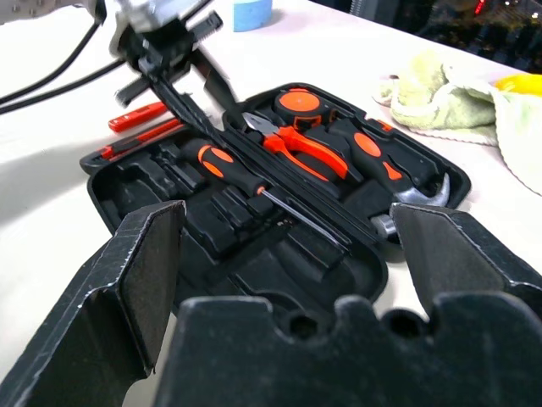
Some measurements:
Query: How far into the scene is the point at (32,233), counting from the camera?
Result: 27.5cm
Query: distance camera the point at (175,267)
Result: 9.7cm
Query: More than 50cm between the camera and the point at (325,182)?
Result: Nope
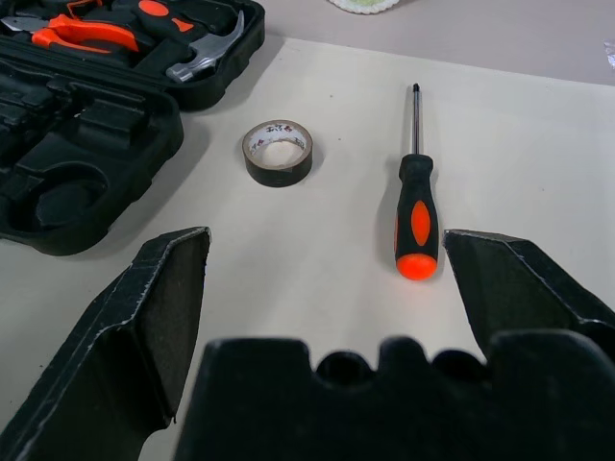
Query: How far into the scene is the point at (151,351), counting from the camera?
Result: 6.2cm
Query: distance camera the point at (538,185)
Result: 25.5cm
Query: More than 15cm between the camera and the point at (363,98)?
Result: Yep
